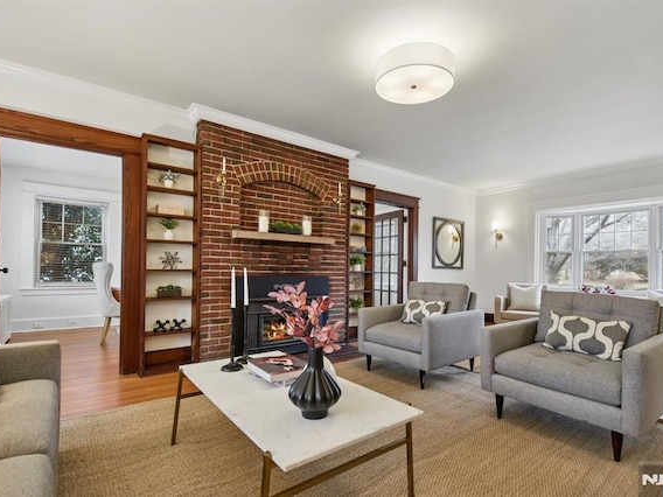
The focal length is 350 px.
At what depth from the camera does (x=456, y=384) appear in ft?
10.2

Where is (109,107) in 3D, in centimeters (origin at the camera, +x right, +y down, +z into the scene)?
(-199, -126, 322)

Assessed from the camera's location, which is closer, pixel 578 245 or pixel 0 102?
pixel 0 102

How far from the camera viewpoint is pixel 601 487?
5.47ft

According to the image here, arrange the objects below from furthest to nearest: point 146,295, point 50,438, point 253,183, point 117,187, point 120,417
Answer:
point 117,187, point 253,183, point 146,295, point 120,417, point 50,438

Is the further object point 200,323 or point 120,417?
point 200,323

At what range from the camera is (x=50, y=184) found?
553cm

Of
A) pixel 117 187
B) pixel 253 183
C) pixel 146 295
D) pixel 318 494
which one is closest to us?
pixel 318 494

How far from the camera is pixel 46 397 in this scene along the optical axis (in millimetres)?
1602

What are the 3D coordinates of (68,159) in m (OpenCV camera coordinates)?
(-3.60, -1.22, 4.93)

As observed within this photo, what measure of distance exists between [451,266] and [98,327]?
19.8 ft

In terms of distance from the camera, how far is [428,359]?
2907mm

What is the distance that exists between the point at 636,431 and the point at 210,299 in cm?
331

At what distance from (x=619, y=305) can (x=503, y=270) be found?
4118 mm

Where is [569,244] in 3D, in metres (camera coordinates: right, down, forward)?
(3.93, -0.07, 5.75)

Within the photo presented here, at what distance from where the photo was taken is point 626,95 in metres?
2.97

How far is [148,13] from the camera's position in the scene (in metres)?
2.16

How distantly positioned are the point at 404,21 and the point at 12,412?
2.73 m

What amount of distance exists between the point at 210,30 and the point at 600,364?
128 inches

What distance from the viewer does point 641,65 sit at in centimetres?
253

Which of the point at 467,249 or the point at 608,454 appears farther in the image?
the point at 467,249

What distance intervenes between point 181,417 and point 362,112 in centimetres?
300

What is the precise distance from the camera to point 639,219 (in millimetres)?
5043
